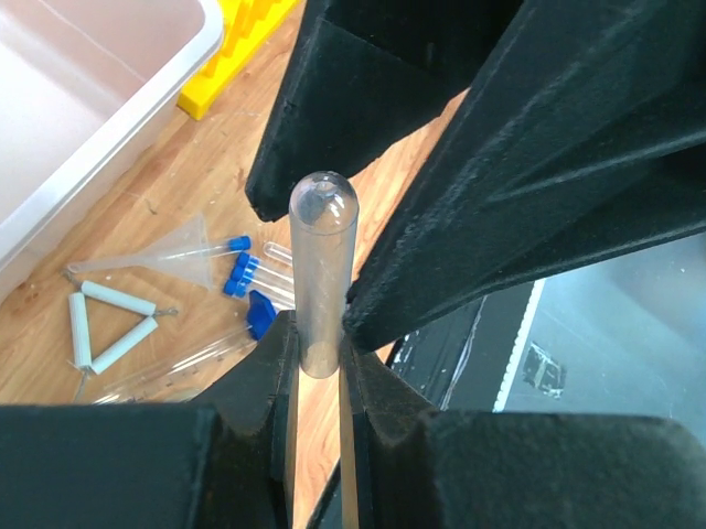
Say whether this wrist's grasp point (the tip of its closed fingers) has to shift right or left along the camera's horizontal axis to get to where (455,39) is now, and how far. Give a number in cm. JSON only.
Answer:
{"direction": "right", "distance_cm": 3.5}

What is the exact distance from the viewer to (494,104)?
0.069 metres

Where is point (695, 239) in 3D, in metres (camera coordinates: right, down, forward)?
(0.505, -0.037, 0.731)

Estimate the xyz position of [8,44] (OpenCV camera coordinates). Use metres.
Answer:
(-0.276, -0.176, 0.361)

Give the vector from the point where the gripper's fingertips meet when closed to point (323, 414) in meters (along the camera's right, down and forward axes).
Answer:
(-0.015, 0.108, 0.253)

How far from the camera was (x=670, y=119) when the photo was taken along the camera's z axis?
0.265 ft

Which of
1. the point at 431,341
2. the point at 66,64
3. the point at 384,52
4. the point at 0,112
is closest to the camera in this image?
the point at 384,52

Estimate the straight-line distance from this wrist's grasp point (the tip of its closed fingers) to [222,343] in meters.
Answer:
0.254

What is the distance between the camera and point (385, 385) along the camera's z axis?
3.62 inches

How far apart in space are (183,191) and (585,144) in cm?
37.0

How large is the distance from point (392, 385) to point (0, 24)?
1.470 ft

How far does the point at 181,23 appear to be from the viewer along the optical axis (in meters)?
0.301

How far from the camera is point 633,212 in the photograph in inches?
3.83

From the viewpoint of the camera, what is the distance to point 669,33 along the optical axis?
7.3cm

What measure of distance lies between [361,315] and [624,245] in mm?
54

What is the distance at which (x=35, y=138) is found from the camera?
35.3 centimetres

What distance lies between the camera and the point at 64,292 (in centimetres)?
33.6

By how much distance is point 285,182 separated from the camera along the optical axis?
0.377 feet

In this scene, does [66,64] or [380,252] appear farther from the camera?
[66,64]

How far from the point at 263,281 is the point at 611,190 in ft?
1.108

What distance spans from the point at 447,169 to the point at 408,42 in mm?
52

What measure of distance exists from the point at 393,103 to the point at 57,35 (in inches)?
14.50

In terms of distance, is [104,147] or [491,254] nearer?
[491,254]

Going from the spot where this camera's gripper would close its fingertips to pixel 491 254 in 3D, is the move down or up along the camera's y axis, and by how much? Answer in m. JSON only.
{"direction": "up", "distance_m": 0.022}

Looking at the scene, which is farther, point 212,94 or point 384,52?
point 212,94

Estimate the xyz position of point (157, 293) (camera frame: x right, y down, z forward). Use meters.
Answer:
(-0.155, 0.023, 0.366)

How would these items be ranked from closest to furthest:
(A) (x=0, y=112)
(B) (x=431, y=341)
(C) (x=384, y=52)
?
(C) (x=384, y=52), (A) (x=0, y=112), (B) (x=431, y=341)
